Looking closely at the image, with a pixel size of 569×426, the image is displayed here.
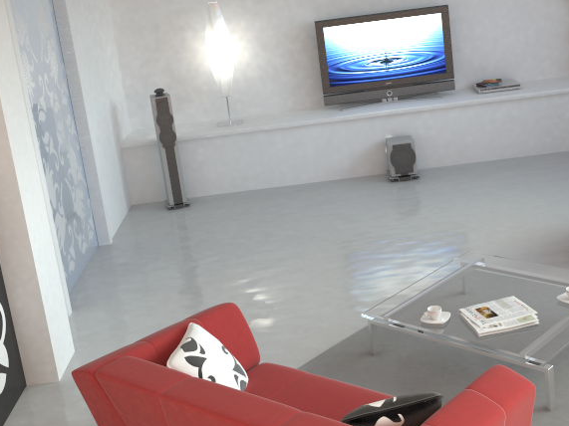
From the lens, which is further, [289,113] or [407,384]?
[289,113]

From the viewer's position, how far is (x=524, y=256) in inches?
251

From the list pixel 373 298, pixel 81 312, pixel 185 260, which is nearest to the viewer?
pixel 373 298

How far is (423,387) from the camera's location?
4807 mm

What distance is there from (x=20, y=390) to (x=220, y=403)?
2.35 meters

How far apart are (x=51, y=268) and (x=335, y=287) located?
196cm

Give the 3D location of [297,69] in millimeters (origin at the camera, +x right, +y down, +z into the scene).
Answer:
(136, -1509, 9181)

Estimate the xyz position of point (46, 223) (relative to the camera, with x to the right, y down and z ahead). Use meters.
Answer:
(-1.48, 0.06, 5.54)

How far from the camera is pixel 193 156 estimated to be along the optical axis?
349 inches

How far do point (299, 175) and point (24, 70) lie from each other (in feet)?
10.9

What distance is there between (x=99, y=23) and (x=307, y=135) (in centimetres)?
230

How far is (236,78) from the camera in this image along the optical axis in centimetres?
921

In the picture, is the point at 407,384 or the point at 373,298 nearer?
the point at 407,384

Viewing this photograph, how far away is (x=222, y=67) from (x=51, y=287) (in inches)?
153

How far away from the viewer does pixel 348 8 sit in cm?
898

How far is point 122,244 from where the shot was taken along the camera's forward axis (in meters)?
7.84

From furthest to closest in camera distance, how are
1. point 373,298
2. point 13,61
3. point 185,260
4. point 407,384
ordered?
point 185,260 → point 373,298 → point 13,61 → point 407,384

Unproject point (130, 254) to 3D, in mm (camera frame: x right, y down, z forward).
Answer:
(-1306, 346, 7556)

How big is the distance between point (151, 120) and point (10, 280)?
4.30 metres

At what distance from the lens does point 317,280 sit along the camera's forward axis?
6.46 meters

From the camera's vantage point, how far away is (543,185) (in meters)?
7.86

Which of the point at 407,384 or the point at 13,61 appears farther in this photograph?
the point at 13,61

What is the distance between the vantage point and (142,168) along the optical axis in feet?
29.2
